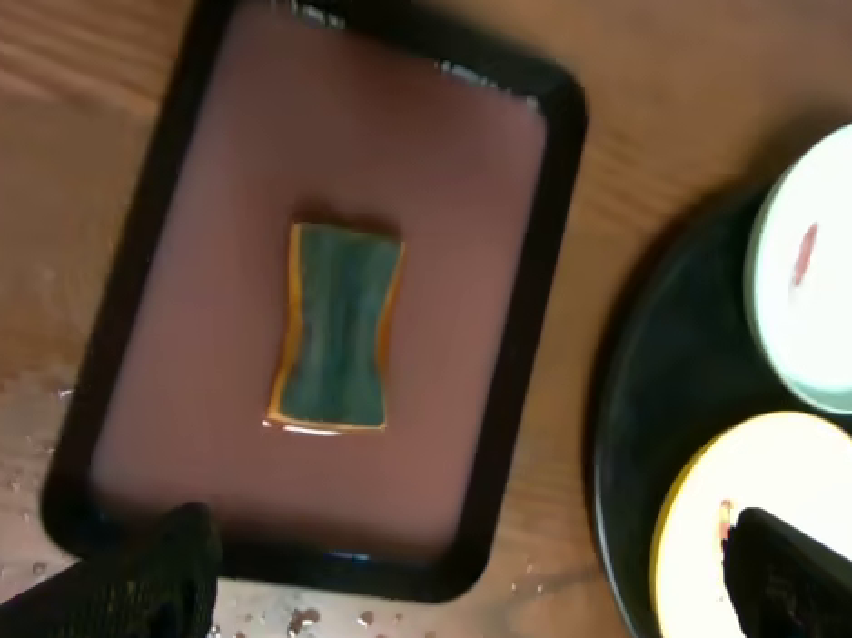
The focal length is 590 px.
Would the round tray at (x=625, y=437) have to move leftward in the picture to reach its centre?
yes

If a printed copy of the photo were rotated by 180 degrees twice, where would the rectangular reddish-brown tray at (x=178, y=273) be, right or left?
left

